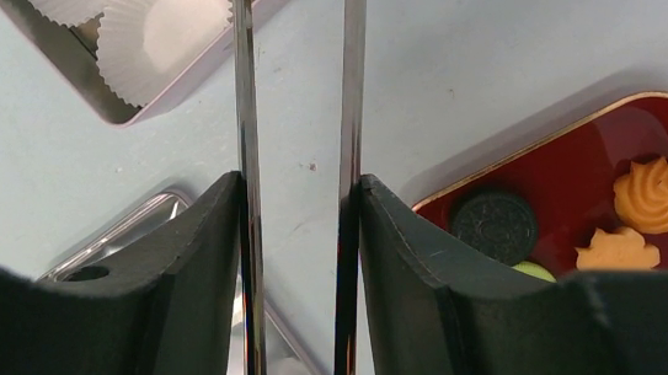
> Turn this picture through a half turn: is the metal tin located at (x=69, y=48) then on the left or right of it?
right
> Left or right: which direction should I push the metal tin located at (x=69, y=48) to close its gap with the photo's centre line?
right
